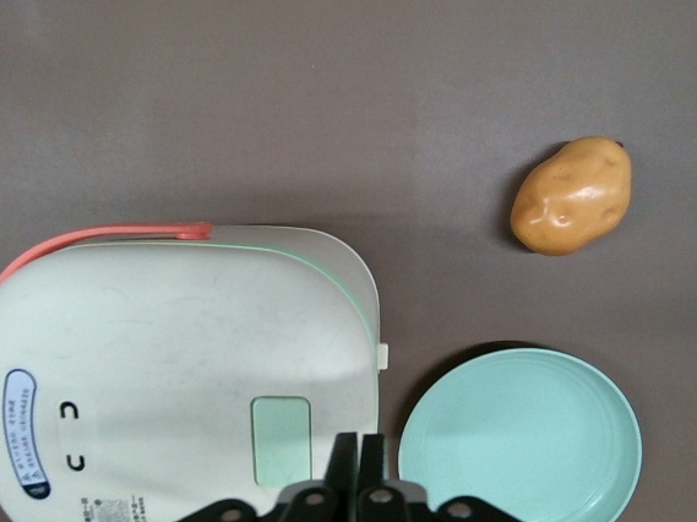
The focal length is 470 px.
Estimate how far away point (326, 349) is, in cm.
20.5
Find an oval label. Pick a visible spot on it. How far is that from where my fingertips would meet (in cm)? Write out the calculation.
Where the fingertips would meet: pixel (365, 448), depth ≈ 15.5 cm
Oval label: pixel (20, 384), depth ≈ 20.3 cm
Ahead = object depth − fingertip depth = 20.3 − 15.5 = 4.8 cm
Right of the fingertips ≈ -15.3 cm
Down from the fingertips ≈ -1.1 cm
Total distance = √(ahead² + right² + down²) = √(4.8² + (-15.3)² + (-1.1)²) = 16.1 cm
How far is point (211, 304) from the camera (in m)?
0.199
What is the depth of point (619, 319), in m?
0.382
